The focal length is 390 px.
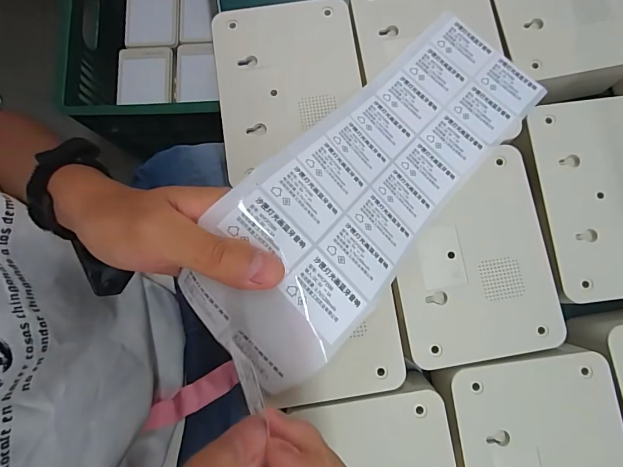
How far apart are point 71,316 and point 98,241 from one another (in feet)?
0.52

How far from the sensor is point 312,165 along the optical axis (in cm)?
22.2

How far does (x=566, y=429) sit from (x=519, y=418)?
3.0 cm

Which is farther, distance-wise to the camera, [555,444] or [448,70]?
[448,70]

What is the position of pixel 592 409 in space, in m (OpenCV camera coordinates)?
(0.178, 0.111, 0.239)

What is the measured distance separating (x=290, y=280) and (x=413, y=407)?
0.12 m

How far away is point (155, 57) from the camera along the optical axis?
2.433 ft

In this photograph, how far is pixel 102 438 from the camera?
32.1 centimetres

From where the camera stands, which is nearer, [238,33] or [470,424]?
[470,424]

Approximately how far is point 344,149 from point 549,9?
197 mm

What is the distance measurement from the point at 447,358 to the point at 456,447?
54mm

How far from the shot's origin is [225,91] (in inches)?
11.06

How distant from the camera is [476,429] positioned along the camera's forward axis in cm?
24.3

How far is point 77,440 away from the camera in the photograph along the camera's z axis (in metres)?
0.30

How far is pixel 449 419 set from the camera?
0.25 m

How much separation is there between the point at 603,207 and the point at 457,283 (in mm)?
114

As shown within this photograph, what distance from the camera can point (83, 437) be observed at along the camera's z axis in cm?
30.7

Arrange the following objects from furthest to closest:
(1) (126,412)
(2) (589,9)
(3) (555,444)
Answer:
(1) (126,412) → (2) (589,9) → (3) (555,444)

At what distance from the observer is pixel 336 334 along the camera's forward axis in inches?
7.89

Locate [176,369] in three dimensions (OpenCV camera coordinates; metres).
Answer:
(-0.146, 0.147, 0.438)

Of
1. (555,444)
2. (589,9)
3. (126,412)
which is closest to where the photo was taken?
(555,444)

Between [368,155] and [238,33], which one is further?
[238,33]

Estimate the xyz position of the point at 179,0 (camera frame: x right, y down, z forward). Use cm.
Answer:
(-25.8, -45.7, 76.2)
